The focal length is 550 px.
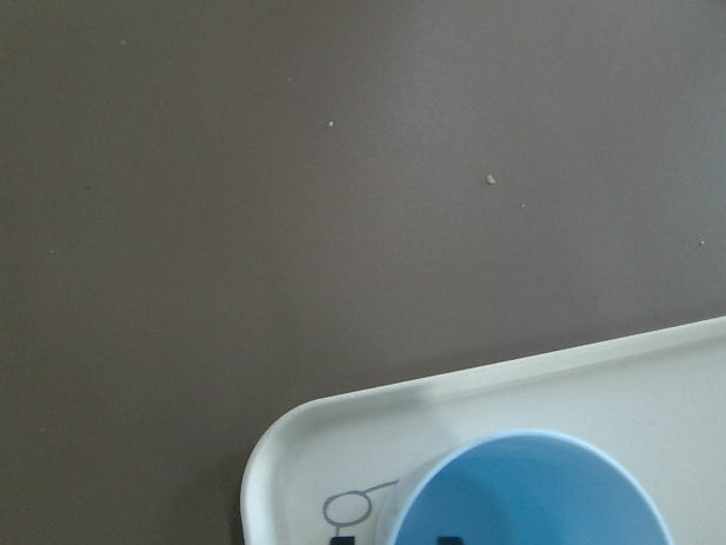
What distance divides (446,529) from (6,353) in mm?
187

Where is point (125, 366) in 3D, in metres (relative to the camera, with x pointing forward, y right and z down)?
(0.219, -0.096, 0.038)

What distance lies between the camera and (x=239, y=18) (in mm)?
274

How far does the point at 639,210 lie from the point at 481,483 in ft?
0.503

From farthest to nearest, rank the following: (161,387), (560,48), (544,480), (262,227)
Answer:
(560,48) > (262,227) > (161,387) > (544,480)

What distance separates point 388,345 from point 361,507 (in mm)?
65

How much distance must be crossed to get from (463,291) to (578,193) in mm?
79

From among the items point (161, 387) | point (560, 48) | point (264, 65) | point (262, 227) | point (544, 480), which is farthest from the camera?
point (560, 48)

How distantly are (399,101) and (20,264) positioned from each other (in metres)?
0.185

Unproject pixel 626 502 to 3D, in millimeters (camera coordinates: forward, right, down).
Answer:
(183, 88, 77)

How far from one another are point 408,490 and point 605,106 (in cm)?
21.4

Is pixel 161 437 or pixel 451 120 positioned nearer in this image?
pixel 161 437

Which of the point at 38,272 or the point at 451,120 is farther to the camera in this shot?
the point at 451,120

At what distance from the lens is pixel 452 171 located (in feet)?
0.860

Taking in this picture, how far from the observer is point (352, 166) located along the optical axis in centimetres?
25.7

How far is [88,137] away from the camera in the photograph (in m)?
0.246

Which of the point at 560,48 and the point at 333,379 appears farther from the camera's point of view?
the point at 560,48

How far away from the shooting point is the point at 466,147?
10.52 inches

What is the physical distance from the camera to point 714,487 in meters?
0.232

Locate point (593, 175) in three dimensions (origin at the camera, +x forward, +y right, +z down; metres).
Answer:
(0.271, 0.113, -0.047)

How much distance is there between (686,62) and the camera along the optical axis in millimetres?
298

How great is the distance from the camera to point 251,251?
23.9 centimetres

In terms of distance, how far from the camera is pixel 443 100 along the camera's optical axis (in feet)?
0.897
